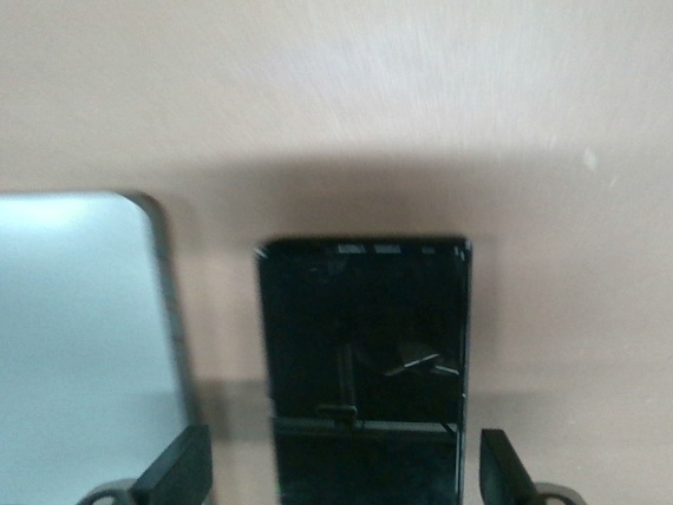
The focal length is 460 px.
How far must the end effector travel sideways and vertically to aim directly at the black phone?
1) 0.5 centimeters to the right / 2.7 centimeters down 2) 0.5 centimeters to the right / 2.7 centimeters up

2

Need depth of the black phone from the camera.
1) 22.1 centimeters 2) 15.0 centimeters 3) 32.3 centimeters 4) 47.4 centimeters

2

